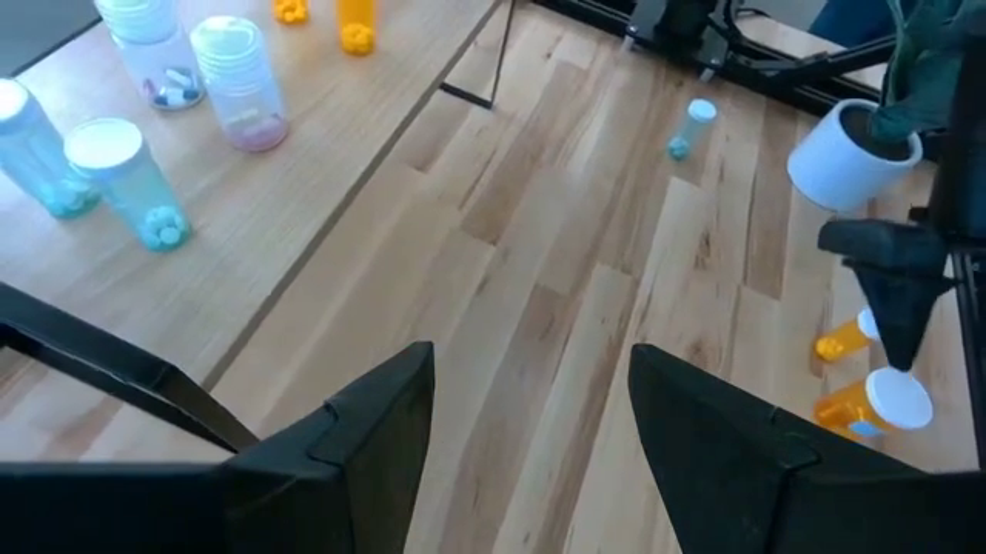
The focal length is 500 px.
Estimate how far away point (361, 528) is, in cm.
6.2
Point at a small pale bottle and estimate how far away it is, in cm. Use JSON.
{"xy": [108, 153], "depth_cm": 18.9}
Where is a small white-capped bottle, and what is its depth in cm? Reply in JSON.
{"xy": [227, 37], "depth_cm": 23.3}
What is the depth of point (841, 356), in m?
0.436
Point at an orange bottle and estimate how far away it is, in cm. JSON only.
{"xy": [882, 405], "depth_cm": 35.6}
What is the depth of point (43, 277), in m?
0.222
